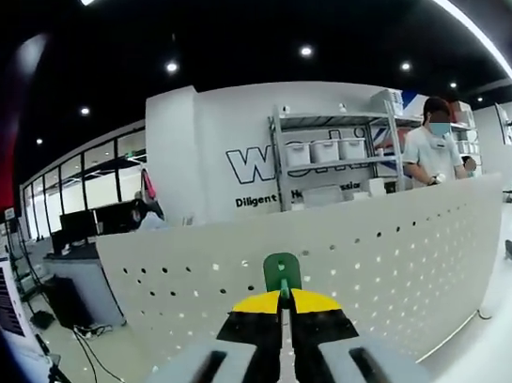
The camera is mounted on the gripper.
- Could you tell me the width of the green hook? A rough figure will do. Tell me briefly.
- Maybe 23 mm.
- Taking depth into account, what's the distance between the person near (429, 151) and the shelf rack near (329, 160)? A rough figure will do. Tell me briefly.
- Looks like 1094 mm.
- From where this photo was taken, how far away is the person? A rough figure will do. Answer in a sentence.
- The person sits about 1225 mm away.
